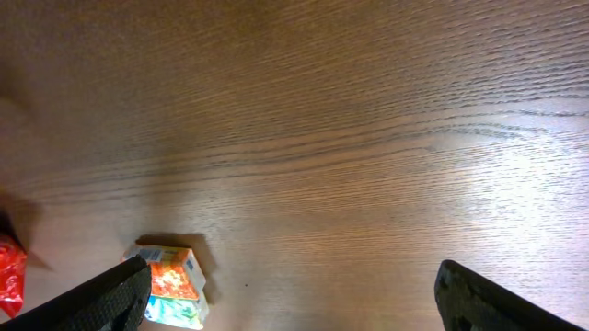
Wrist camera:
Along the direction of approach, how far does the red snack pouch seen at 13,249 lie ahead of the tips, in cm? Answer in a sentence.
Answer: The along-axis distance from the fingertips to the red snack pouch seen at 13,249 works out to 20.9cm.
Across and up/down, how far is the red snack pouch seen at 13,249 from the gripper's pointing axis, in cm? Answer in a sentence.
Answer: The sideways and vertical offset from the gripper's axis to the red snack pouch seen at 13,249 is 33.9cm left and 17.1cm down.
